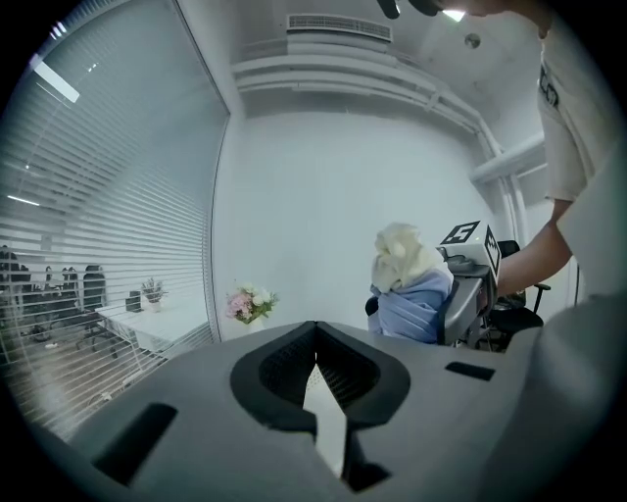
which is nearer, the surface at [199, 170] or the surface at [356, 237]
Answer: The surface at [199, 170].
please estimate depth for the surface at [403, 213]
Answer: 46.0 inches.
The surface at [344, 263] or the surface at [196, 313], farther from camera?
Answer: The surface at [344, 263].
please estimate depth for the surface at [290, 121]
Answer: 46.6 inches.
